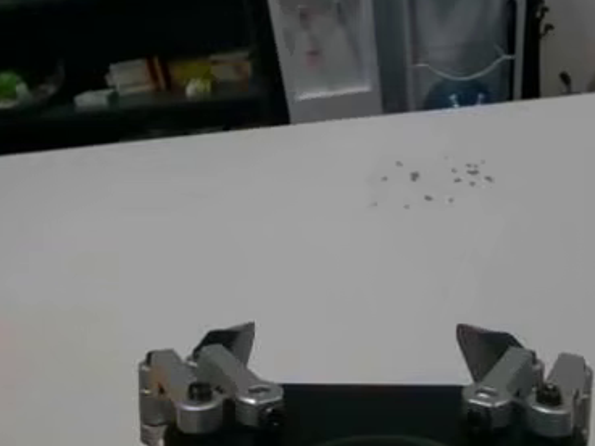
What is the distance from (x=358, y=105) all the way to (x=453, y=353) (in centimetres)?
140.4

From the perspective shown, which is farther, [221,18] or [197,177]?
[221,18]

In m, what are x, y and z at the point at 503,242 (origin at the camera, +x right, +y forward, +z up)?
(0.161, 0.403, -0.015)

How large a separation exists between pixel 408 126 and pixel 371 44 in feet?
3.444

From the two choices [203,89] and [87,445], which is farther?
[203,89]

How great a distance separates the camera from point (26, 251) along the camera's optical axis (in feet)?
1.708

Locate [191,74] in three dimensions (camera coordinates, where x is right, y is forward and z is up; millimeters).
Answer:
(-381, 1917, 535)

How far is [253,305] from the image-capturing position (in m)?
0.399

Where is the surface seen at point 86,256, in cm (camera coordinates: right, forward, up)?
(-19.1, 49.4, -3.1)

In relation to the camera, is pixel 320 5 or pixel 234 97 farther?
pixel 234 97

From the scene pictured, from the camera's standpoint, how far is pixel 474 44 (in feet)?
6.084

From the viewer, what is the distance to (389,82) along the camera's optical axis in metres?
1.945

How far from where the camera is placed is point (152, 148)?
0.671 meters

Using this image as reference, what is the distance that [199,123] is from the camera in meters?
2.098

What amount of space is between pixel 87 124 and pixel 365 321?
202.2cm

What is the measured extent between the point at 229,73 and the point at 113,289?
1.549 meters

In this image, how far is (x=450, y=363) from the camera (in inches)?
12.64

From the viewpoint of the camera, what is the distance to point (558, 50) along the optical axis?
183.6cm

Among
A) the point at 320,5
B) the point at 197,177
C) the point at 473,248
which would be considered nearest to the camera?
the point at 473,248

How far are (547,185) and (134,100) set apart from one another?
167.5cm

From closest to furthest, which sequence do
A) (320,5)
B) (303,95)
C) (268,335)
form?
(268,335) → (320,5) → (303,95)

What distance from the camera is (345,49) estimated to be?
1578 mm
